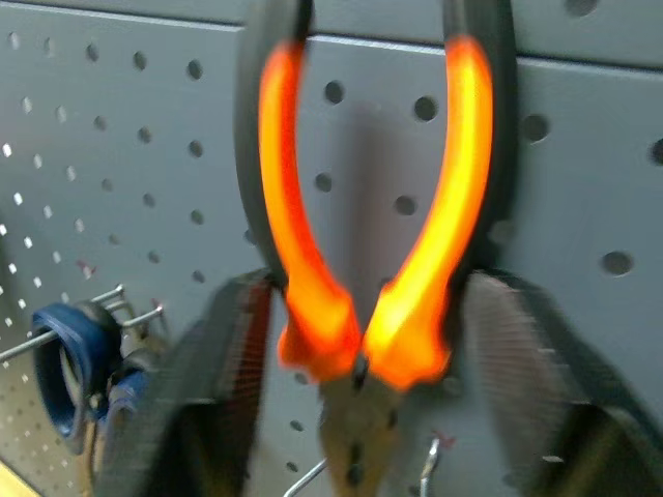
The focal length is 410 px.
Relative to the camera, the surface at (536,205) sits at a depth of 9 centimetres.
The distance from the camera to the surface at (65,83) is 15 centimetres.
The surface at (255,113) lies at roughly 8 centimetres from the camera.
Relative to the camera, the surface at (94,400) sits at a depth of 16 centimetres.
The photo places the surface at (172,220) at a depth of 14 centimetres.
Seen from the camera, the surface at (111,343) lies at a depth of 16 centimetres.
